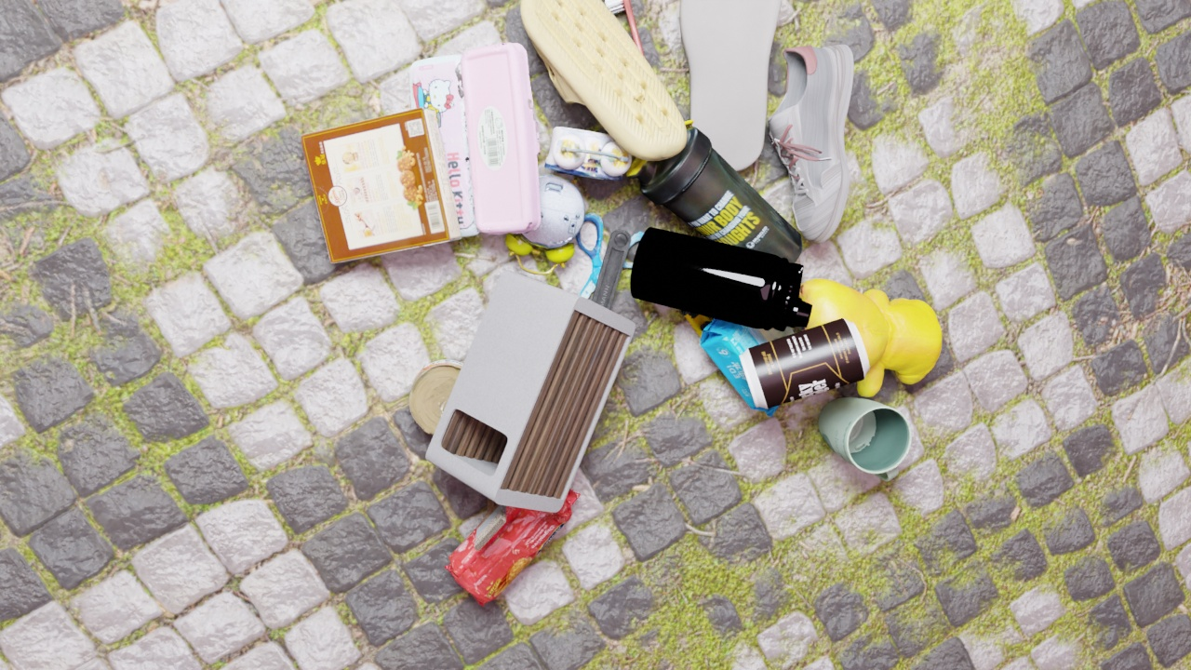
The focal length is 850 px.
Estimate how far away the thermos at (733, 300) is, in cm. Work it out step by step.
Opposite edges: (631, 266), (810, 306)
Real span across the line of sight ≈ 20.8 cm
Span in pixels = √((810 - 631)² + (306 - 266)²) = 183 px
Distance from the camera = focal length × real span / span in pixels = 850 × 20.8 / 183 = 96.6 cm
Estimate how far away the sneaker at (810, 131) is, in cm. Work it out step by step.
Opposite edges: (813, 47), (805, 239)
Real span across the line of sight ≈ 22.7 cm
Span in pixels = √((813 - 805)² + (239 - 47)²) = 192 px
Distance from the camera = focal length × real span / span in pixels = 850 × 22.7 / 192 = 100.5 cm
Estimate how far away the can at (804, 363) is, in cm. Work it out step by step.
Opposite edges: (746, 381), (864, 345)
Real span across the line of sight ≈ 13.6 cm
Span in pixels = √((864 - 746)² + (381 - 345)²) = 123 px
Distance from the camera = focal length × real span / span in pixels = 850 × 13.6 / 123 = 94.0 cm
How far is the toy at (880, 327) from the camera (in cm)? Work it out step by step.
Opposite edges: (806, 325), (940, 325)
Real span across the line of sight ≈ 16.2 cm
Span in pixels = 940 - 806 = 134 px
Distance from the camera = focal length × real span / span in pixels = 850 × 16.2 / 134 = 102.8 cm
